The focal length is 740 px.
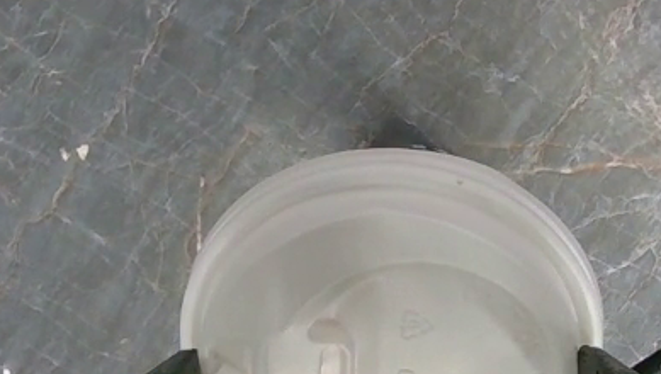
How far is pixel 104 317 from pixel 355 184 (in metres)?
0.215

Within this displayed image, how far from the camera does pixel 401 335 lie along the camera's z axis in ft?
0.464

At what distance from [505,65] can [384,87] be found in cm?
4.6

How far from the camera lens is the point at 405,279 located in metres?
0.139

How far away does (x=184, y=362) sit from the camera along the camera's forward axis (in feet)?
0.443

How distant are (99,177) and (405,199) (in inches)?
7.93

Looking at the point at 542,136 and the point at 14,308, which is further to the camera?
the point at 14,308

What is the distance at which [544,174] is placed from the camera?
0.283 metres

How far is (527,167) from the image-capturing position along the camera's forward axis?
0.283m

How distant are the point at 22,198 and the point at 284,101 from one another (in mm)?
118

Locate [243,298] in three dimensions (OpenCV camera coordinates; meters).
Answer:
(-0.017, 0.022, 0.146)

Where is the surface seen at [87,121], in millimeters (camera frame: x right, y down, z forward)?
(-95, -25, 305)

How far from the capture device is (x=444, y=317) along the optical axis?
140mm

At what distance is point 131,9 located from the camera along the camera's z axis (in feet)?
0.964

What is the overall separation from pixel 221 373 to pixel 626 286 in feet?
0.649

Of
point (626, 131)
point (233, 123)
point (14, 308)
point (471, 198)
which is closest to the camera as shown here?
point (471, 198)

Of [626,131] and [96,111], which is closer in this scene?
[626,131]

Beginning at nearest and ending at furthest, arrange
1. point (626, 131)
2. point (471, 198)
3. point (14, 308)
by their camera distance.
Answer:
1. point (471, 198)
2. point (626, 131)
3. point (14, 308)

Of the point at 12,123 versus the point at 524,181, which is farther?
the point at 12,123

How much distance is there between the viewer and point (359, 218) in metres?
0.140

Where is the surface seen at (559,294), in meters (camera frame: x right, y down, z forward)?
(0.045, 0.021, 0.139)

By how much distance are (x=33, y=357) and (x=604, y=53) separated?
271mm

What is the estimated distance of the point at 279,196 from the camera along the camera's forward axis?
0.146m
